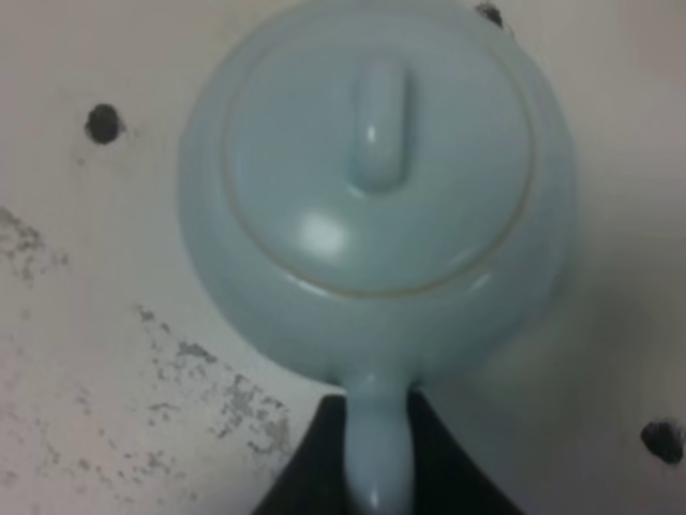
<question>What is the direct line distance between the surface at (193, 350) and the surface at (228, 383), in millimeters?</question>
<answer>13mm.</answer>
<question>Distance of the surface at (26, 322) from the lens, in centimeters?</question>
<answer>17.5cm.</answer>
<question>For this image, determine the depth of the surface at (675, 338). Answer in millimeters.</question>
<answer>164mm.</answer>
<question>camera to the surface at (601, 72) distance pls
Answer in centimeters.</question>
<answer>17.4cm.</answer>
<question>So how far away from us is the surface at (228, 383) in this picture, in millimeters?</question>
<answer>168mm.</answer>
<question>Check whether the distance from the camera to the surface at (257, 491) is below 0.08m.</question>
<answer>No.</answer>
